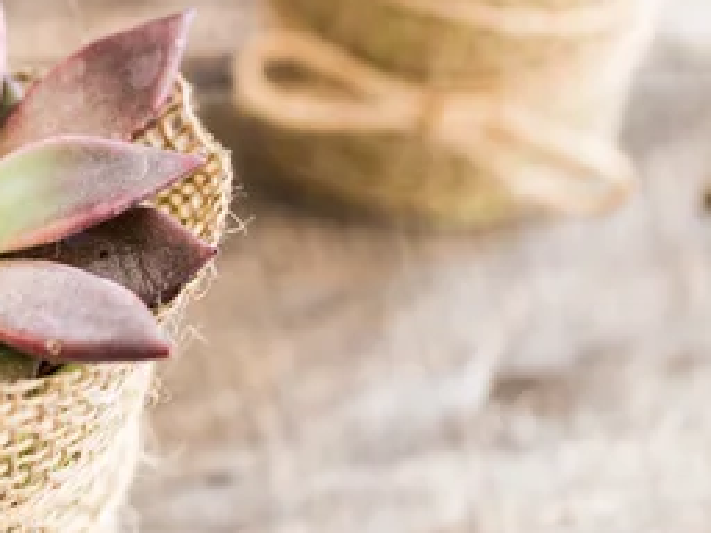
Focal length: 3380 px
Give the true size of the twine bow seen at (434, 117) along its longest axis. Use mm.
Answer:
64 millimeters
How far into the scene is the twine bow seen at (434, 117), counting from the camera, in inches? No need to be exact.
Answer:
20 inches
